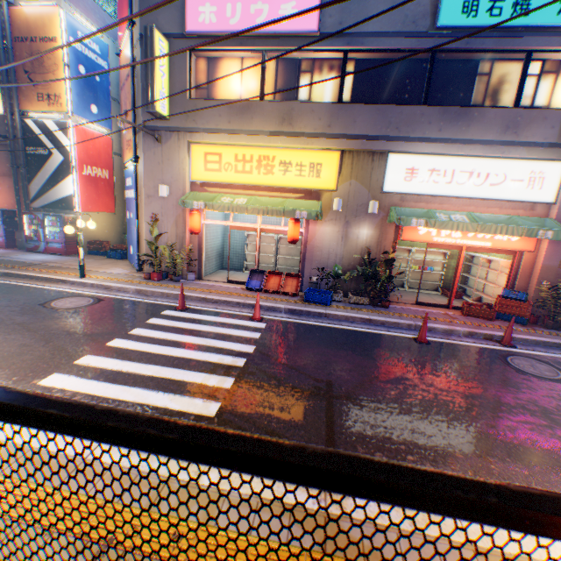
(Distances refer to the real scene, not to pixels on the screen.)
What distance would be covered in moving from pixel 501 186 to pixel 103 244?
706 inches

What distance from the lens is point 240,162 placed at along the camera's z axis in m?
10.5

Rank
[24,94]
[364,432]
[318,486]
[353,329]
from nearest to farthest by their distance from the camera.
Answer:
[318,486]
[364,432]
[353,329]
[24,94]

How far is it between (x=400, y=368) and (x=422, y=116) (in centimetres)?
812

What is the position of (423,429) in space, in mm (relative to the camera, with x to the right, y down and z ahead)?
(2279, 2377, 4461)

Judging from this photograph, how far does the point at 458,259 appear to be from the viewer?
10305mm

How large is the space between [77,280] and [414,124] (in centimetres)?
1300

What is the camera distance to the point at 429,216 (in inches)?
371

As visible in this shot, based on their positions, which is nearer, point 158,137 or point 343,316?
point 343,316

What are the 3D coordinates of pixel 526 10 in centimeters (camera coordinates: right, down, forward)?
(714, -786, 815)

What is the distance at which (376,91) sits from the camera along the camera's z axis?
9.80 meters

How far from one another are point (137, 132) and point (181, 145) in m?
2.54

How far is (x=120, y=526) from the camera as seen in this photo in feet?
3.12

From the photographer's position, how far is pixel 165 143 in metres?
10.7

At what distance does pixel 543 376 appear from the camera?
6508mm

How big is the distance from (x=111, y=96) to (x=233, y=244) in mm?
11394

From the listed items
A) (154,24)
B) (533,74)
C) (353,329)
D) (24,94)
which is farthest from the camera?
(24,94)

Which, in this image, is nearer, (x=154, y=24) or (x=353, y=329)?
(x=353, y=329)

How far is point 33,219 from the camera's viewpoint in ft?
48.6

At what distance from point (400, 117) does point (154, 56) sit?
27.3 ft

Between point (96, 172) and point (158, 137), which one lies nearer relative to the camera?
point (158, 137)

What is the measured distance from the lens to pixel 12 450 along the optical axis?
10.7ft

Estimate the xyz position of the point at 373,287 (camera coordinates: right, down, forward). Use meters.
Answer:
(3.52, 0.28, 10.58)
